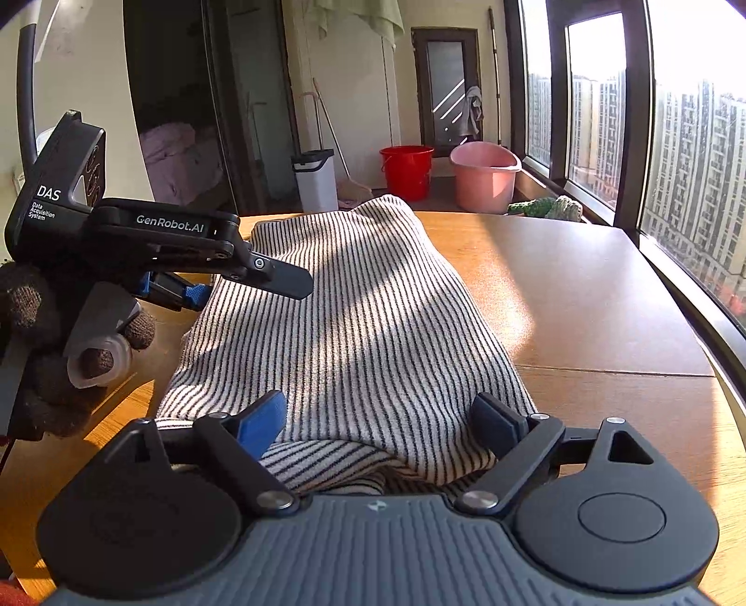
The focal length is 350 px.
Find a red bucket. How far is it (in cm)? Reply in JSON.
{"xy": [406, 170], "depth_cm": 194.2}
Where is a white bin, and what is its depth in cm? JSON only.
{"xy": [315, 180], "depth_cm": 176.6}
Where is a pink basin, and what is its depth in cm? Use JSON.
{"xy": [485, 175], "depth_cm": 167.4}
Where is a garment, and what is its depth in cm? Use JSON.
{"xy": [373, 303], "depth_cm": 21.9}
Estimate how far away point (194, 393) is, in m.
0.166
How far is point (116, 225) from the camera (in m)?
0.122
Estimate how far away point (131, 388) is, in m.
0.221
